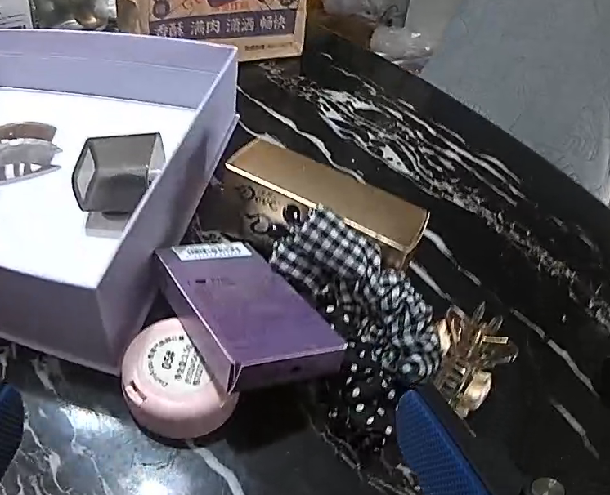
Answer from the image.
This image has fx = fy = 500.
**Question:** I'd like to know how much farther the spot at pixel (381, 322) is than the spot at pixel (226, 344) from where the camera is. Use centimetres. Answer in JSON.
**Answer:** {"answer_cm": 4.6}

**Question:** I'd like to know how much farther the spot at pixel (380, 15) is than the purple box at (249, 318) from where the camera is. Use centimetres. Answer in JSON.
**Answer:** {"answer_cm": 168.1}

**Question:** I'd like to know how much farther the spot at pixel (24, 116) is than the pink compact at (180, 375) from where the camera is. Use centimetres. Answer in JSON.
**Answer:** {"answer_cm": 13.9}

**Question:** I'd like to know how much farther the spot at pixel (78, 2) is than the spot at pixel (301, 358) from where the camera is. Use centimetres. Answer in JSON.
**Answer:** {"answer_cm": 26.9}

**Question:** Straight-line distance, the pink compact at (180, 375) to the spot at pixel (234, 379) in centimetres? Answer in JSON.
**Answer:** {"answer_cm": 3.3}

